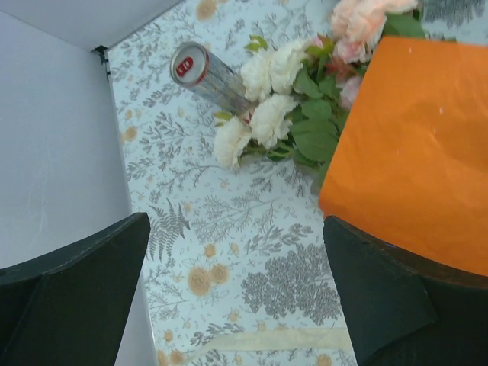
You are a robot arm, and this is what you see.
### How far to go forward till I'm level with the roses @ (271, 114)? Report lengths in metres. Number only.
0.231

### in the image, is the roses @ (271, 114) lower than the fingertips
no

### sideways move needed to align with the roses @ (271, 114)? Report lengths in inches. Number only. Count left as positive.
-1.7

